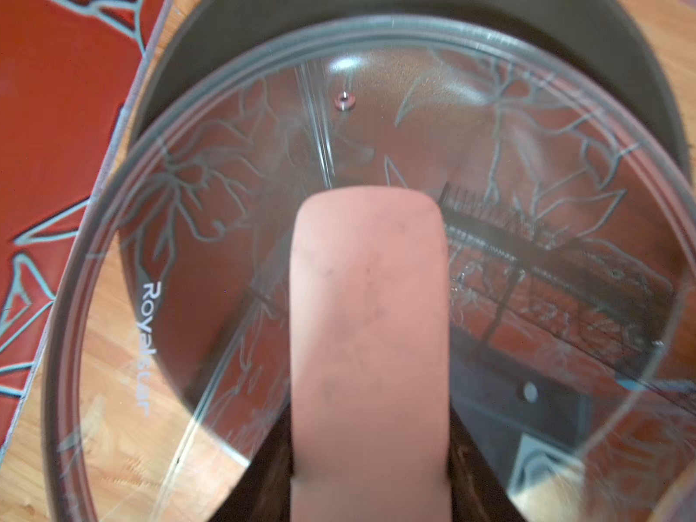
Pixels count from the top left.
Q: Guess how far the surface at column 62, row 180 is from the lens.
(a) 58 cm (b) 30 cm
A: b
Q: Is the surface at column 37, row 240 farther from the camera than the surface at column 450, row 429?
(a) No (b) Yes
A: b
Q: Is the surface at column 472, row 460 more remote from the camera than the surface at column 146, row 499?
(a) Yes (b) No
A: b
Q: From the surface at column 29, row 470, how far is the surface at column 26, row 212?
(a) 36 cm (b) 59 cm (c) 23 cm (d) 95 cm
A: c
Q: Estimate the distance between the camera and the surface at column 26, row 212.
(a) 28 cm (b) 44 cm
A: a
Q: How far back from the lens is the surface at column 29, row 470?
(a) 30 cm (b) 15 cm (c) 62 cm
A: a
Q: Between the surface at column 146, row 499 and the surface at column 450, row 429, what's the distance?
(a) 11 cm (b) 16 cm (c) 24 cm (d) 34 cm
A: d
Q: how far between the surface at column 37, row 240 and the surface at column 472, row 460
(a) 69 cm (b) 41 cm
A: b
